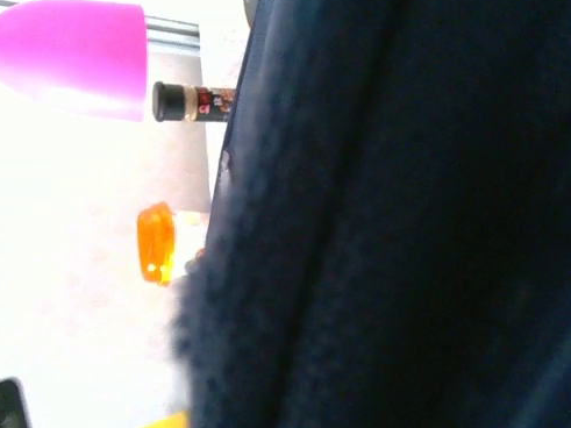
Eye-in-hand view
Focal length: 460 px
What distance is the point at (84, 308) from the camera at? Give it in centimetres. 63.6 cm
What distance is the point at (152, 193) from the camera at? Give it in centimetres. 70.2 cm
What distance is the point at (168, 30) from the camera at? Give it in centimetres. 73.4 cm
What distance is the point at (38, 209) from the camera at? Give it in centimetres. 62.9 cm
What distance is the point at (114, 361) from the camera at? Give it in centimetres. 64.3 cm
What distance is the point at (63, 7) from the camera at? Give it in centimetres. 30.6 cm
